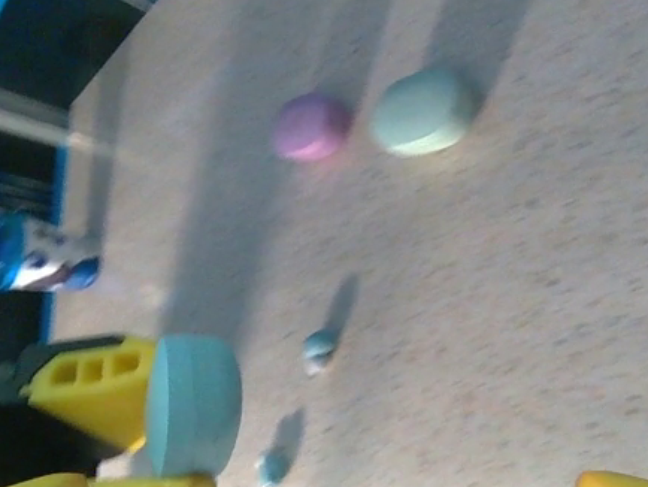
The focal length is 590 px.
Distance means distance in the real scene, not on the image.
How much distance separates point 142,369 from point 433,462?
16.2 centimetres

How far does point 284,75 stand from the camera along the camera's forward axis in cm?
47.2

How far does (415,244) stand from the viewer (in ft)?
1.093

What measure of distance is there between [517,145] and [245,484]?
28.9cm

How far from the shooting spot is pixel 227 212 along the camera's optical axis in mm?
498

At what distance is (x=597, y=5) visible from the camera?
0.918 feet

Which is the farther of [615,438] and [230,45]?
[230,45]

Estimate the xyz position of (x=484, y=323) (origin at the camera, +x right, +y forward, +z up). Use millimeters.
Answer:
(80, 288, -40)

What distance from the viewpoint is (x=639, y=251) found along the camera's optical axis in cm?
24.1

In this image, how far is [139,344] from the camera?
22.0 centimetres

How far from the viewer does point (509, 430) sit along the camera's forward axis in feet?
0.870

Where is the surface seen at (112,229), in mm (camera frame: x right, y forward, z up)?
(-249, 689, 16)

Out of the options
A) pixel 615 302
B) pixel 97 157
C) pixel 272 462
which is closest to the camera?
pixel 615 302

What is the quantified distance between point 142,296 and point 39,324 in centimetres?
36.6

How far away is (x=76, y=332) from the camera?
71.7 centimetres

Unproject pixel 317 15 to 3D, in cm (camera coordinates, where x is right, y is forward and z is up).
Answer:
(-0.5, 45.4, 17.2)

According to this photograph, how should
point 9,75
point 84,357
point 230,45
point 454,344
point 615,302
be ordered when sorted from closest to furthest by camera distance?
point 84,357 → point 615,302 → point 454,344 → point 230,45 → point 9,75

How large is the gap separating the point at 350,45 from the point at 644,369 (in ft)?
0.940

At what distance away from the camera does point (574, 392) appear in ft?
0.813

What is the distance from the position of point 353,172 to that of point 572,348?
185 millimetres

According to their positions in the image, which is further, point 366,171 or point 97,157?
point 97,157

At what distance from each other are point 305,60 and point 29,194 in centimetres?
63.7

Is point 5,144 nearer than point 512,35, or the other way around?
point 512,35
